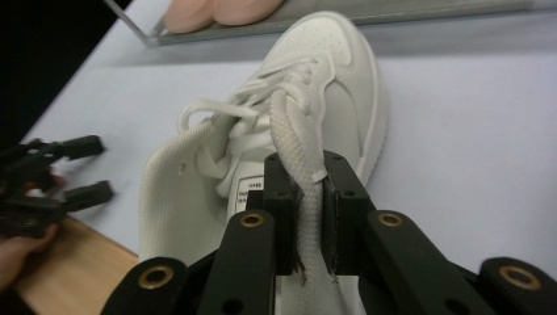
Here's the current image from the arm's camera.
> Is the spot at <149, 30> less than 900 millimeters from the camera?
yes
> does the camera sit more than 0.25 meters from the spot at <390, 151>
no
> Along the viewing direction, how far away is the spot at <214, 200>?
Somewhere near 15.2 centimeters.
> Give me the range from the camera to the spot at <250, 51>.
About 31.9 centimeters from the camera.
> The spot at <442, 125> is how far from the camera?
Roughly 19.0 centimeters from the viewpoint.
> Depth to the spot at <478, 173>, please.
16.8 centimeters or so.
